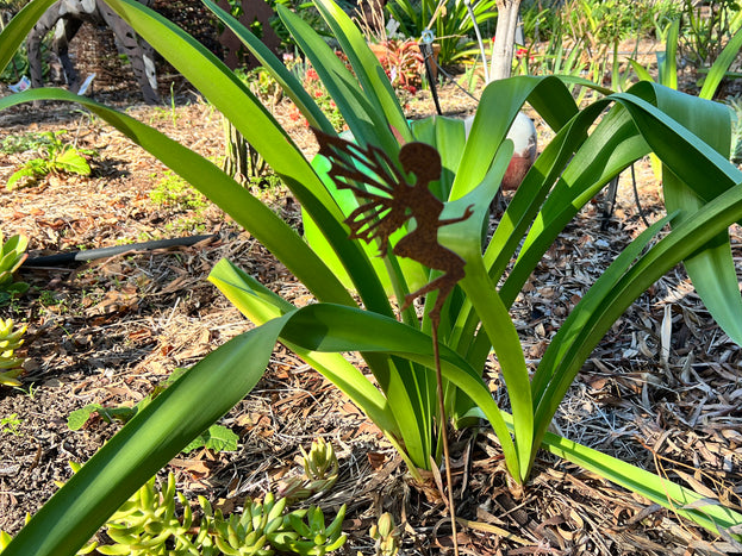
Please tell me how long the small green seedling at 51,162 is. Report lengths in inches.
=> 7.8 in
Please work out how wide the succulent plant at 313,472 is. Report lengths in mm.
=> 42 mm
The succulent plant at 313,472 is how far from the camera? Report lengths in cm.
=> 78.2 cm
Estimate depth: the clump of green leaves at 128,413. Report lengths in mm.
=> 846 mm
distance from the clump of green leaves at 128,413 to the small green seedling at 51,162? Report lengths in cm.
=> 102.7 cm
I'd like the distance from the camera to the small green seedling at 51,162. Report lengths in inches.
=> 63.6 in
